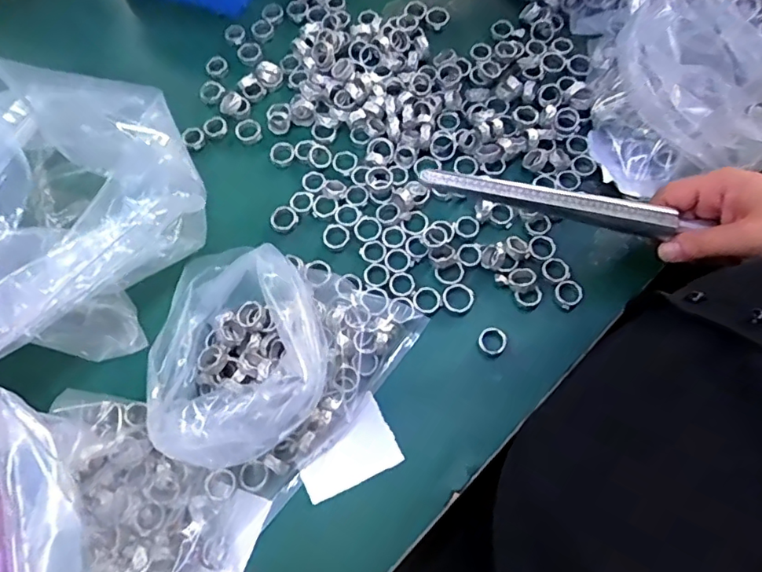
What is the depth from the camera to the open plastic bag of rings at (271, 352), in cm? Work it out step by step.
Opposite edges: (182, 269), (397, 363)
Real span across the line of sight ≈ 16.8 cm
Span in pixels = √((397 − 182)² + (363 − 269)²) = 235 px
Focal length ≈ 510 px
Depth = focal length × real span / span in pixels = 510 × 16.8 / 235 = 36.5 cm
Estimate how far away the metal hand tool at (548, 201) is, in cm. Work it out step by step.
Opposite edges: (419, 175), (696, 229)
Real span across the line of sight ≈ 19.2 cm
Span in pixels = √((696 − 419)² + (229 − 175)²) = 282 px
Depth = focal length × real span / span in pixels = 510 × 19.2 / 282 = 34.7 cm
